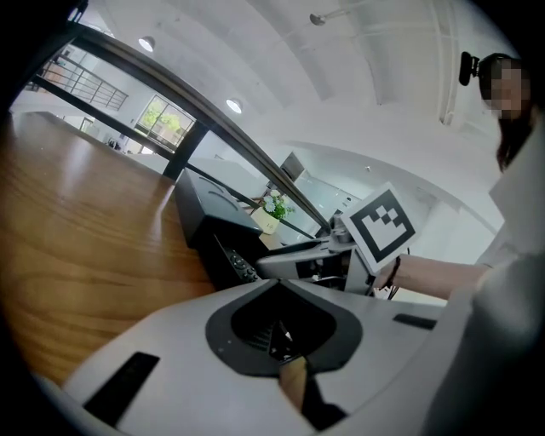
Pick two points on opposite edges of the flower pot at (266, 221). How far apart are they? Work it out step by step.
True span ≈ 11.7 cm
Opposite edges: (253, 213), (275, 229)
Span in pixels = √((275 - 253)² + (229 - 213)²) = 27 px
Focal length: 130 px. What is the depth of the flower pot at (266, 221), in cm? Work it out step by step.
Distance = focal length · true span / span in pixels = 130 · 11.7 / 27 = 56.3 cm
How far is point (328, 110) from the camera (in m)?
2.19
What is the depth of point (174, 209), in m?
0.23
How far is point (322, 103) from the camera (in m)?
2.37
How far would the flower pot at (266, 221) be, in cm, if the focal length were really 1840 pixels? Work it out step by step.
Distance = focal length · true span / span in pixels = 1840 · 11.7 / 27 = 797.3 cm
